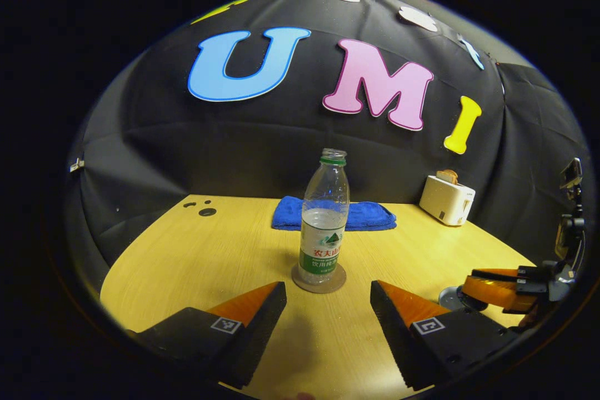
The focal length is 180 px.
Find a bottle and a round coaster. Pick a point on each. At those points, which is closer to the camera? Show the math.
Bottle: at (325, 204), depth ≈ 21.4 cm
Round coaster: at (335, 282), depth ≈ 28.3 cm
Depths: 21.4 < 28.3
Answer: bottle
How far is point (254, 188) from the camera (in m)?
0.553
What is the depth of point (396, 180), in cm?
61.7
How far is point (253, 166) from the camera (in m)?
0.512
